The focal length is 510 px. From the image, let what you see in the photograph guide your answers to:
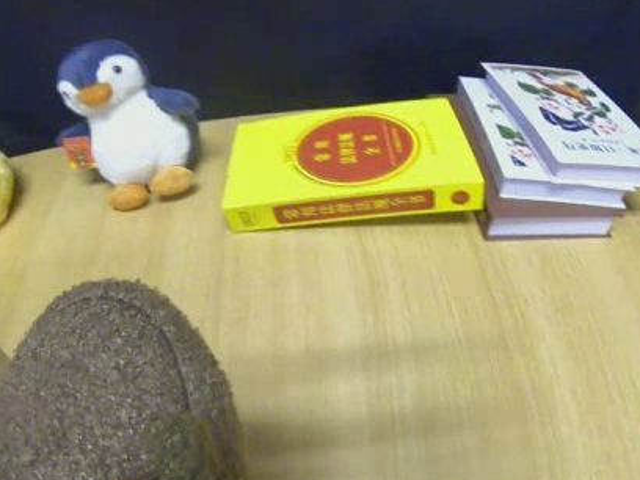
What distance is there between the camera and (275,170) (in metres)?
0.548

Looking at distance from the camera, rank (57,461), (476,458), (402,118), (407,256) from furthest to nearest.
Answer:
1. (402,118)
2. (407,256)
3. (476,458)
4. (57,461)

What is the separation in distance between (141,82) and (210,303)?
0.995 ft

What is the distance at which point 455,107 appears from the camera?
676 millimetres

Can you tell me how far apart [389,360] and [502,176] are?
236 millimetres

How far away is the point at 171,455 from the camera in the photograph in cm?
11.7

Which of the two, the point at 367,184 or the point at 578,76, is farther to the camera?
the point at 578,76

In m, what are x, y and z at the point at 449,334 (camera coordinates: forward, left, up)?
(0.435, -0.115, -0.090)

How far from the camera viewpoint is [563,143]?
1.632 ft

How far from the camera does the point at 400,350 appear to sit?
425mm

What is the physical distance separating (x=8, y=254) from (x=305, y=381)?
410 millimetres

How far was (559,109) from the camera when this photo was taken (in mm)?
557

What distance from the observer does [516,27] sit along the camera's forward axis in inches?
25.85

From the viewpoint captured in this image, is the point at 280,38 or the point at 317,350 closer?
the point at 317,350

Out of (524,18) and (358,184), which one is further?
(524,18)

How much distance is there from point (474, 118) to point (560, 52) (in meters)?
0.257

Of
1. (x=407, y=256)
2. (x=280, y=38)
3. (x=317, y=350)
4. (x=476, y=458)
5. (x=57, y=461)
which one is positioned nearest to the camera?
(x=57, y=461)

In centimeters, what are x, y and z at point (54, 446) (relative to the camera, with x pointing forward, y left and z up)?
(11.3, 7.0, -6.2)

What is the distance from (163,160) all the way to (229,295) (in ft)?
0.695

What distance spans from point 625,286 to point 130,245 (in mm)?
530

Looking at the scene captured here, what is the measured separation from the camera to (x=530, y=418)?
0.373 metres

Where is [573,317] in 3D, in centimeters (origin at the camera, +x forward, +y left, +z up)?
(44.2, -24.2, -7.1)

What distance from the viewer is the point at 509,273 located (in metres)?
0.480
